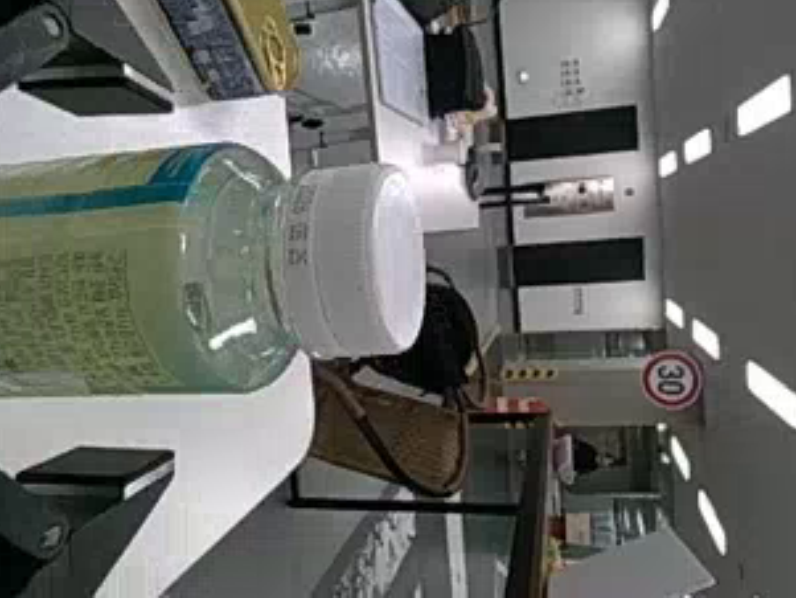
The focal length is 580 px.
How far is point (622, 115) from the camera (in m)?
7.229
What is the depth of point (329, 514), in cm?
229.3
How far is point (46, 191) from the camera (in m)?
0.113
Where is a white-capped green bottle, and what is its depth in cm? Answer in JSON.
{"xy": [159, 265], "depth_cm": 10.2}
